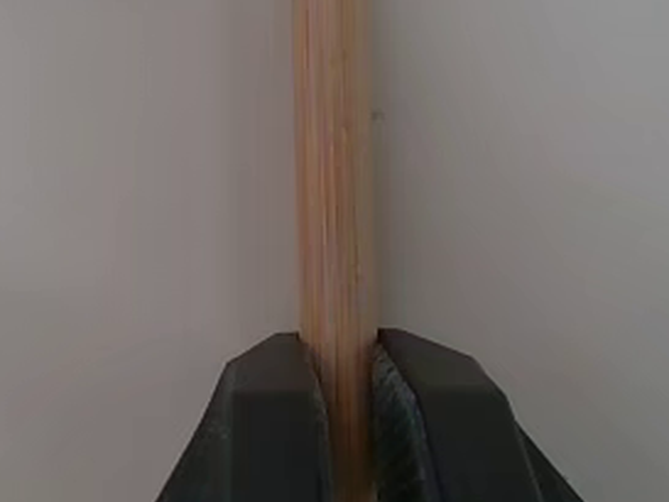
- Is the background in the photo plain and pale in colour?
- Yes, the background is a plain, pale grey surface.
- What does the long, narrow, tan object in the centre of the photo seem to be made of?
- It seems to be made of wood or bamboo.
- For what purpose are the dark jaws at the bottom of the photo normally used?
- Gripping and holding objects.
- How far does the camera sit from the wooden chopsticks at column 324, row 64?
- 9.9 cm.
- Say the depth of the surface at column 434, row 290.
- Its depth is about 10.0 cm.
